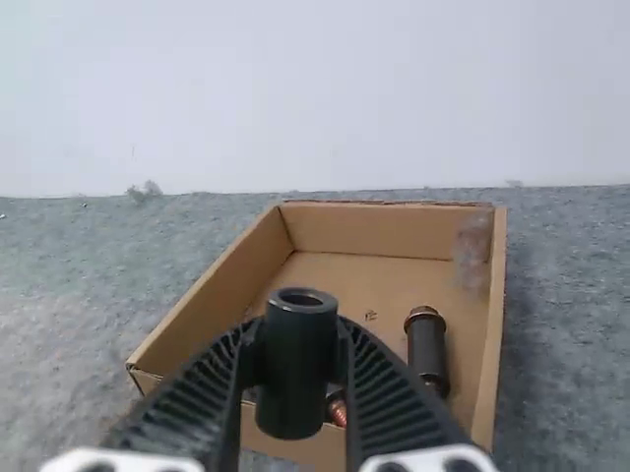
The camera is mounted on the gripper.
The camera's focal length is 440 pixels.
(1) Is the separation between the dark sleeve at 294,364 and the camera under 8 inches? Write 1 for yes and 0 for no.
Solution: 1
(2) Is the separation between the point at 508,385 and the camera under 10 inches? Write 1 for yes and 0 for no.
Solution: 1
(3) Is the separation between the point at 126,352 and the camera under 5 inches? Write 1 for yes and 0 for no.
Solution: 0
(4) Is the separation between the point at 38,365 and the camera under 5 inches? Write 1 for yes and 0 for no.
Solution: 0
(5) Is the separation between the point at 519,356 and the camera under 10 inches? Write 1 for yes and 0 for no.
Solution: 1
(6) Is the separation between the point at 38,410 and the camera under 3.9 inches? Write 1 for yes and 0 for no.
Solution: 0
